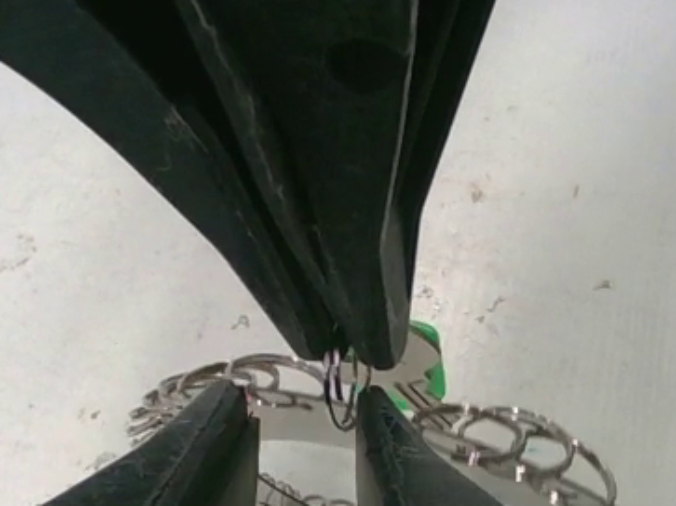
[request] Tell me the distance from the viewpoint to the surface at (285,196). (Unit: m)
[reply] 0.110
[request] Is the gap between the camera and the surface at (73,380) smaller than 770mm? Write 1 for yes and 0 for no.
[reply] 1
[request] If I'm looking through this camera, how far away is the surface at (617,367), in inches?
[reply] 12.0
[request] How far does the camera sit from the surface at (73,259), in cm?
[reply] 37.6
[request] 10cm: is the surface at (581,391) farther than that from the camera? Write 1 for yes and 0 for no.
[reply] 1
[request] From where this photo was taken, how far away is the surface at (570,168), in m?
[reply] 0.365
